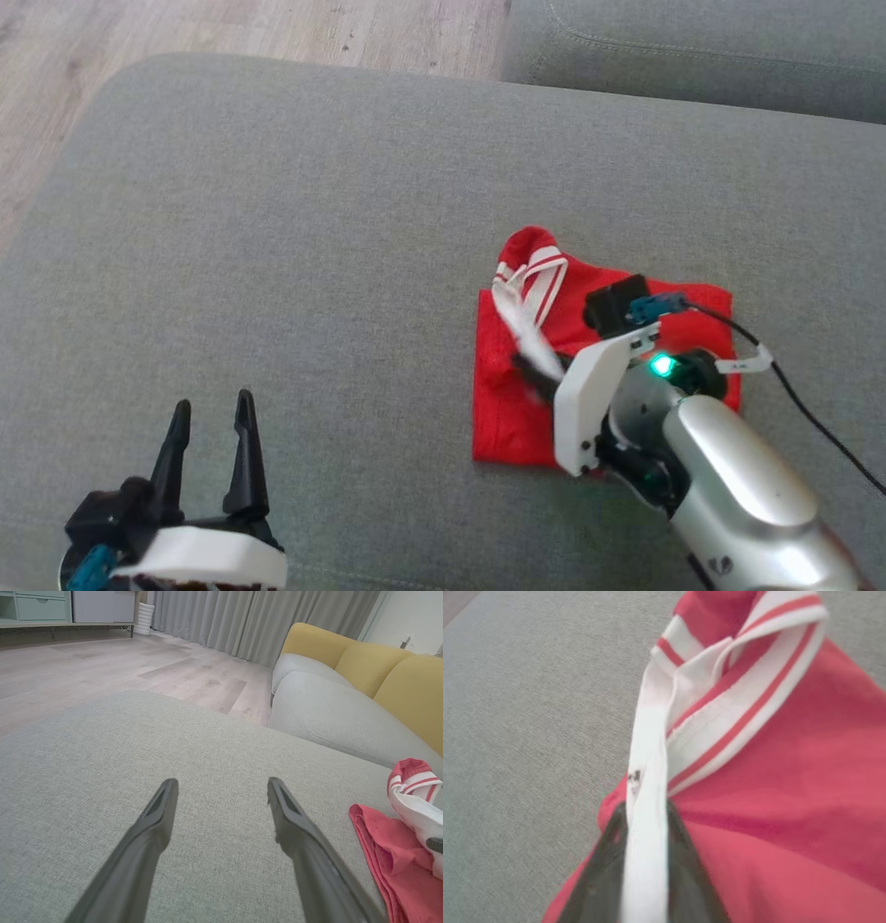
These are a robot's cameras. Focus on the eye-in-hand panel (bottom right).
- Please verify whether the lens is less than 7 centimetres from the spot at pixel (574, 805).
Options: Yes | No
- No
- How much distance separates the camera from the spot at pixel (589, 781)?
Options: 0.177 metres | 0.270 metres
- 0.177 metres
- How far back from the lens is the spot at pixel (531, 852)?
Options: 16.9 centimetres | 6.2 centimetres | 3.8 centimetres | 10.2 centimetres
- 16.9 centimetres
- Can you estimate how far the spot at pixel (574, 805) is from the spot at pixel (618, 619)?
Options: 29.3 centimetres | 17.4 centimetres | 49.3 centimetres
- 17.4 centimetres
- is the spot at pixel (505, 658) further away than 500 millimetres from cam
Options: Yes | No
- No
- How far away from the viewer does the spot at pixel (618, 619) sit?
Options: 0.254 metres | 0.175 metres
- 0.254 metres
